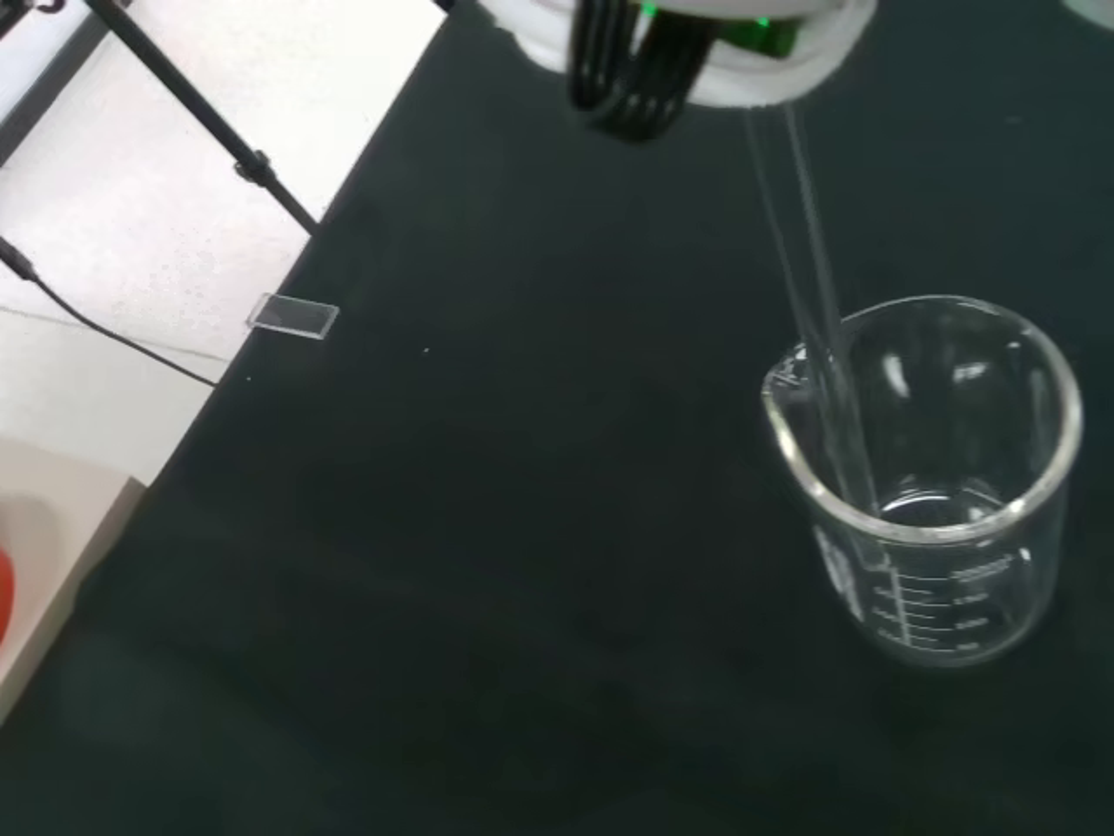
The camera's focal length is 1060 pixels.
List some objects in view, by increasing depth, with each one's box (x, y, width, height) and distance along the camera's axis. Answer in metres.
1. clear glass beaker: [762, 296, 321, 371], 0.293 m
2. red object: [0, 550, 16, 91], 0.464 m
3. white box: [0, 439, 144, 284], 0.479 m
4. black tripod: [85, 0, 234, 233], 1.116 m

